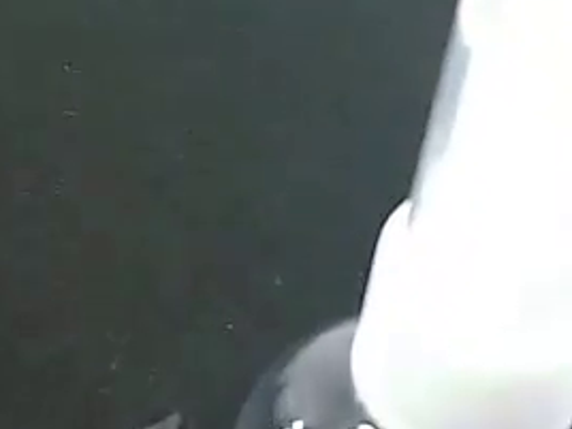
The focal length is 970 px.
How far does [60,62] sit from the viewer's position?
295 mm

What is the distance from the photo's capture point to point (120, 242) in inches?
9.98

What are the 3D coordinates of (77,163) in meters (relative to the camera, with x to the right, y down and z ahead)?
(-0.057, -0.014, 0.269)

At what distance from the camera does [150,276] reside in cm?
24.7

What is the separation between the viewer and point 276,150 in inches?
11.19

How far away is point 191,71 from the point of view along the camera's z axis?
0.987 ft

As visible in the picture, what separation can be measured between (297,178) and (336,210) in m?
0.015

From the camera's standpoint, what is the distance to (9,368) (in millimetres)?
224

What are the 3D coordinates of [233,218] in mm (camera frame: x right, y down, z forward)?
(-14, 1, 264)

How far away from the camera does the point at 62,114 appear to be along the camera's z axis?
281 mm

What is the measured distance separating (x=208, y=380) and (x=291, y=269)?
0.137 ft

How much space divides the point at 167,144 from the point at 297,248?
0.164ft

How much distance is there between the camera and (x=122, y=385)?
0.225 metres

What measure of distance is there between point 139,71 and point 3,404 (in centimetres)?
11.9

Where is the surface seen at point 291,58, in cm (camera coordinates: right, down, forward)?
(0.2, -4.9, 31.1)

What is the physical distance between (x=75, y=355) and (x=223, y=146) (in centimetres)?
8.1

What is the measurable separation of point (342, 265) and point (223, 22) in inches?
3.95

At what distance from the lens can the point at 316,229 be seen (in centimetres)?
26.7
